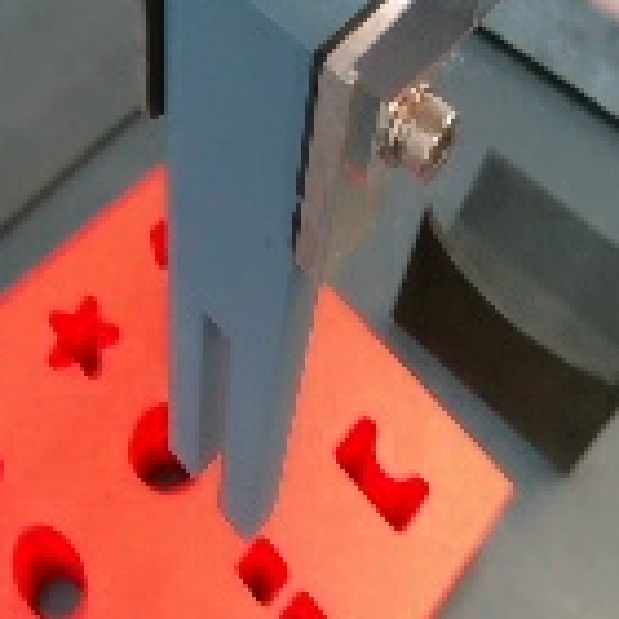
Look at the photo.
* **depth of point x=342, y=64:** 4.3 in
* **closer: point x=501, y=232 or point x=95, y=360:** Point x=95, y=360
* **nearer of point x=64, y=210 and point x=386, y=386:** Point x=386, y=386
